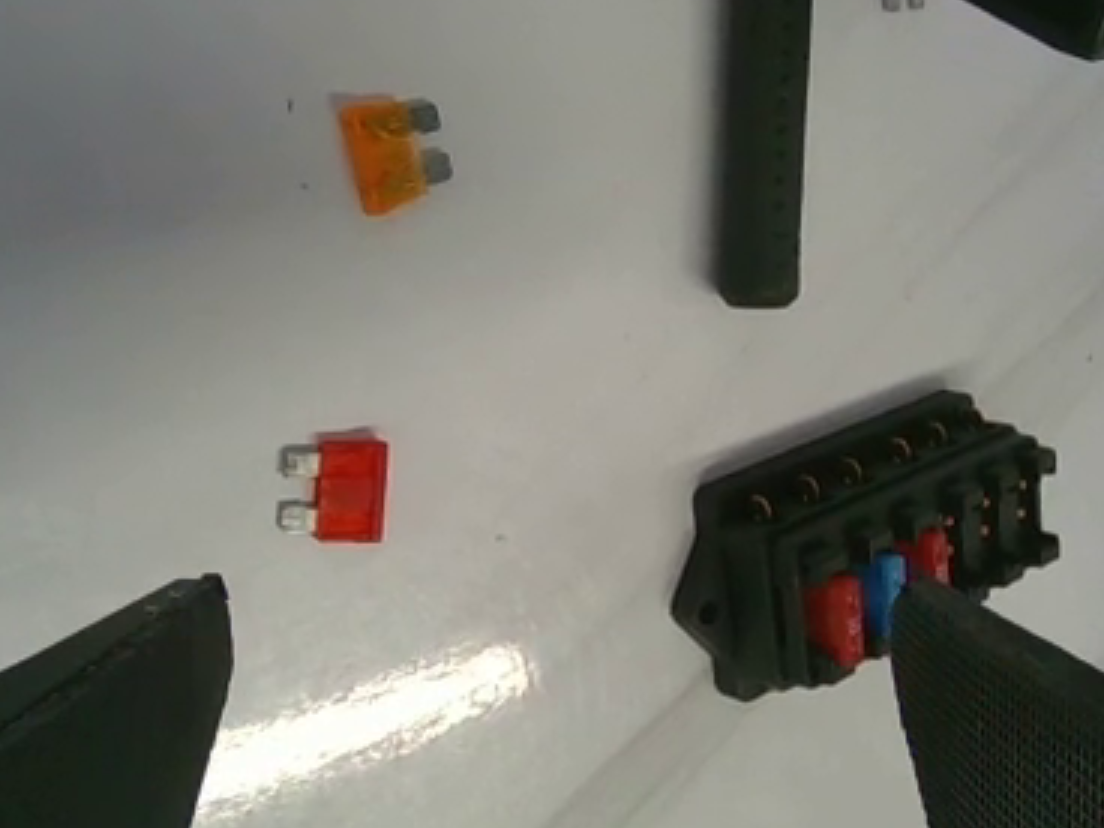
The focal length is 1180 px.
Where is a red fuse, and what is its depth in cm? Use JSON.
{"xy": [349, 466], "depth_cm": 21.3}
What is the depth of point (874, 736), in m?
0.32
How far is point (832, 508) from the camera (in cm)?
26.1
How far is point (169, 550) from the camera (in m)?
0.20
